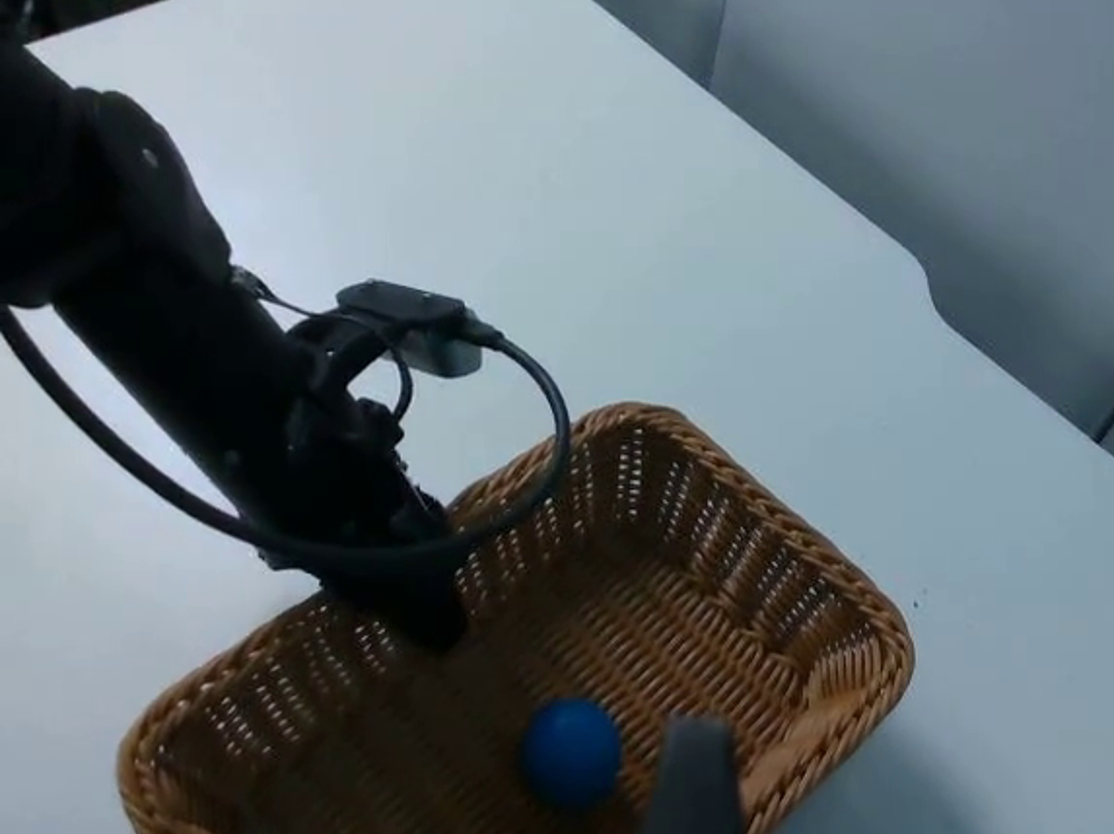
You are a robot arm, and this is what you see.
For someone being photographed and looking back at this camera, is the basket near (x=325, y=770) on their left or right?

right

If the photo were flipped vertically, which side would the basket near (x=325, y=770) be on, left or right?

left

